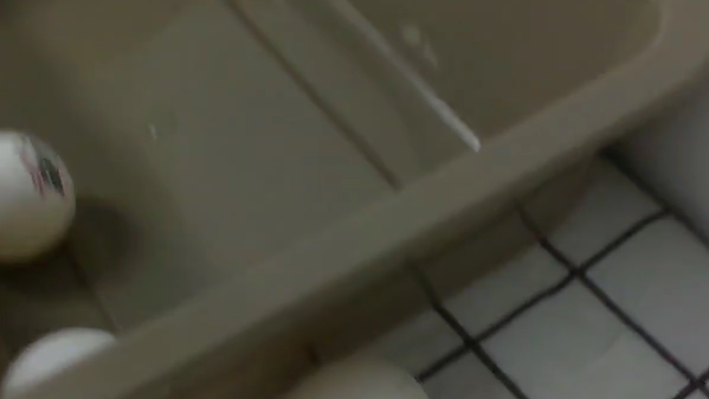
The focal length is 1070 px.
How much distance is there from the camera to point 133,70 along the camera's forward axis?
400mm

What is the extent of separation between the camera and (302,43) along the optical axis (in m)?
0.402

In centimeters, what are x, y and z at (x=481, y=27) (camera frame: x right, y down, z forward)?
(4.0, -5.4, 34.1)

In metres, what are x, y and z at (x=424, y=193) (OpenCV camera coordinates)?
(0.015, -0.001, 0.233)

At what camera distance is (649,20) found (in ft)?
0.875

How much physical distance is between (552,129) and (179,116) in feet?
0.577

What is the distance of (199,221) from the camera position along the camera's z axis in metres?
0.349

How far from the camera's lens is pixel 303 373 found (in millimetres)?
298

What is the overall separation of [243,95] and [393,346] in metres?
0.120

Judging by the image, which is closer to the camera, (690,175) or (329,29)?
(690,175)

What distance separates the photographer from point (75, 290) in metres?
0.336

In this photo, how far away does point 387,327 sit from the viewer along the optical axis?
1.018 ft

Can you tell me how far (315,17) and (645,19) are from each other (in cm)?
16.8

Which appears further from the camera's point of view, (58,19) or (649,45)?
(58,19)

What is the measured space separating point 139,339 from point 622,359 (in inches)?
5.89

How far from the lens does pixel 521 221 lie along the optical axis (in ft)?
0.992

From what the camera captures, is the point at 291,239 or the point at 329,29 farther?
the point at 329,29

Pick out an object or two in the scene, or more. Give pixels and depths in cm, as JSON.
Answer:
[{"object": "logo ball", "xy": [2, 195], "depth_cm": 31.7}]
